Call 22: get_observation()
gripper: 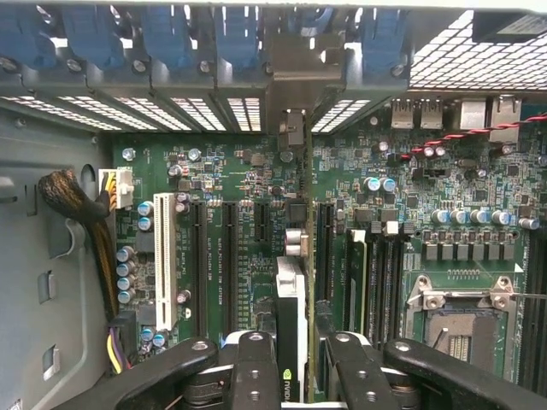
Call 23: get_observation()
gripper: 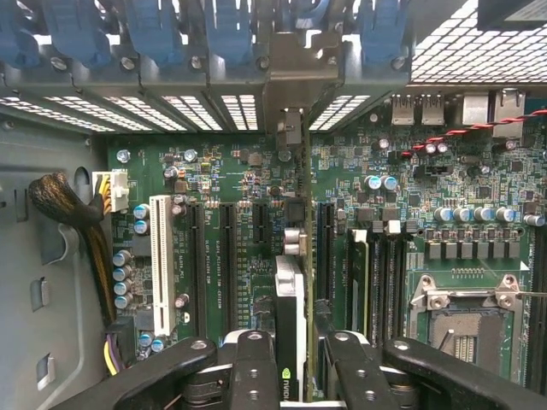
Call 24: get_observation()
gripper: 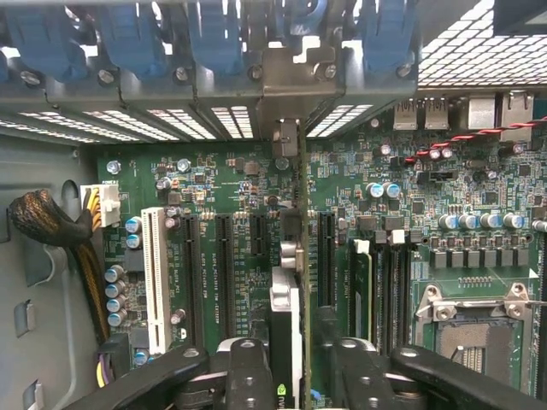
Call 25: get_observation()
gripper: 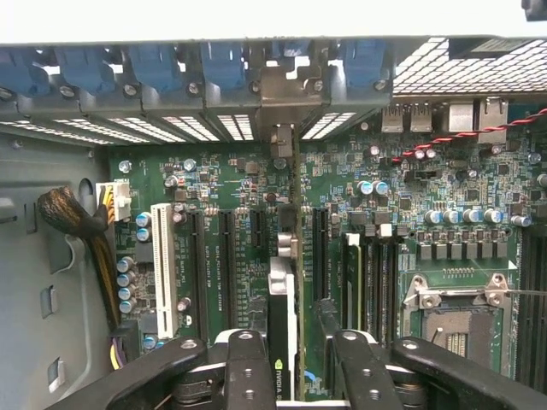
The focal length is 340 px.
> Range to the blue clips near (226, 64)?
about 9.7 cm
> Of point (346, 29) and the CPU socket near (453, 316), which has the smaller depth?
point (346, 29)
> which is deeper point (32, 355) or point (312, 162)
point (312, 162)
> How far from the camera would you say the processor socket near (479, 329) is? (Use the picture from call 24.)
about 21.2 cm
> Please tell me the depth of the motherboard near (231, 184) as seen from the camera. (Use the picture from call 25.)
about 22.0 cm
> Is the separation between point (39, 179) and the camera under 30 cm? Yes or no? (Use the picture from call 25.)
yes
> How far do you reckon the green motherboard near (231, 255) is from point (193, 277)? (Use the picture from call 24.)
about 2.8 cm
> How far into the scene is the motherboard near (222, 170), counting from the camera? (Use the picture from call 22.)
about 21.6 cm
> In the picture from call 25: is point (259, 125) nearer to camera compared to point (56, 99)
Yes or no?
no
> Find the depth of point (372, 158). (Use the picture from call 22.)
about 21.7 cm
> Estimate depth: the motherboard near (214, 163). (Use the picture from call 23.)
about 21.1 cm
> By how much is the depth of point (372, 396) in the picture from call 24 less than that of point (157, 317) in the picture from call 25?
13.8 cm
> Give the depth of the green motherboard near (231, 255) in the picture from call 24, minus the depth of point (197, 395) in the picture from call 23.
11.5 cm
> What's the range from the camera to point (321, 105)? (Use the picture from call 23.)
about 13.1 cm
